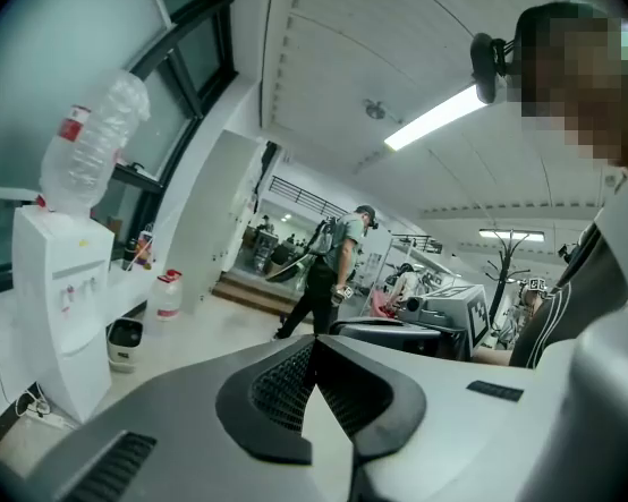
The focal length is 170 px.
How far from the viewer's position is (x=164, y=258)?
4.336 feet

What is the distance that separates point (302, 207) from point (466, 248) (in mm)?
5268

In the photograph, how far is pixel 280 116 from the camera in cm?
242.7

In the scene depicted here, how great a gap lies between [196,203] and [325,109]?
208.3 cm

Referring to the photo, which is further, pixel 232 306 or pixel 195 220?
pixel 232 306

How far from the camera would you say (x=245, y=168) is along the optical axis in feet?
4.91

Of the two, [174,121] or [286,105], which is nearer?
[174,121]

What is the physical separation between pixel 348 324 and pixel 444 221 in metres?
4.58

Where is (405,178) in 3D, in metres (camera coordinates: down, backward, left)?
(-1.370, -2.858, -1.724)

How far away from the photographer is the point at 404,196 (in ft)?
11.60

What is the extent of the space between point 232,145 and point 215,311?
1.79 m

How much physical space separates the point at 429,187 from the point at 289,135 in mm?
2806

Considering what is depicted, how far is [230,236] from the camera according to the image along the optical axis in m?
2.03

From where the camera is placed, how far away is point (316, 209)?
540.2 cm

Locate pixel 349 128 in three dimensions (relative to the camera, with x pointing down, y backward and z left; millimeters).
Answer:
(-1845, -2215, -538)

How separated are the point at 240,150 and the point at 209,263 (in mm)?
1150

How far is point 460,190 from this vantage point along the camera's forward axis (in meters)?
2.38

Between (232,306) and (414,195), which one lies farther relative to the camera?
(414,195)

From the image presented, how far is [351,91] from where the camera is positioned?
1.53 metres

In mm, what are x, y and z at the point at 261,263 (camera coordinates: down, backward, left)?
(265, -3503, 1110)

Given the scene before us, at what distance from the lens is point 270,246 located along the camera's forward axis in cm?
370.4

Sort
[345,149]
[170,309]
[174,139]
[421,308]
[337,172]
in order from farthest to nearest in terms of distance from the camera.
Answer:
1. [337,172]
2. [345,149]
3. [174,139]
4. [170,309]
5. [421,308]

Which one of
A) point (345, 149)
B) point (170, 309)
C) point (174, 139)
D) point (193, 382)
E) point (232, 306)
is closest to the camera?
point (193, 382)
